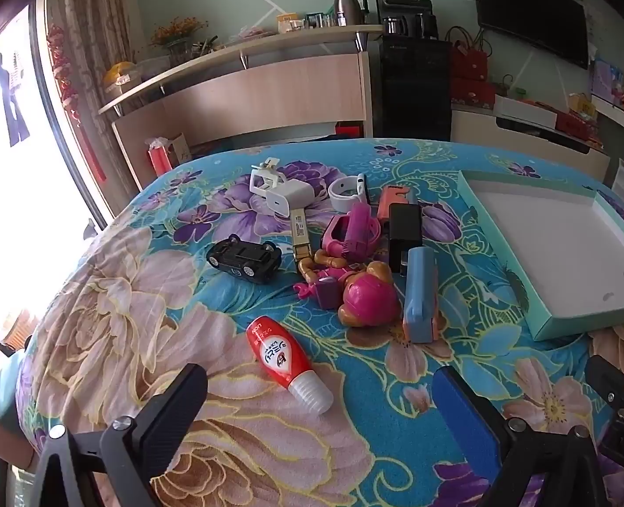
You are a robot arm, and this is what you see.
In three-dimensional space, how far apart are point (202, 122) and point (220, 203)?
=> 57 inches
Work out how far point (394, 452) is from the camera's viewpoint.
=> 4 inches
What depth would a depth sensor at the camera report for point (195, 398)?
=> 3 inches
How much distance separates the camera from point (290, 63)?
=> 46 inches
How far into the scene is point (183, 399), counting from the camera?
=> 3 inches
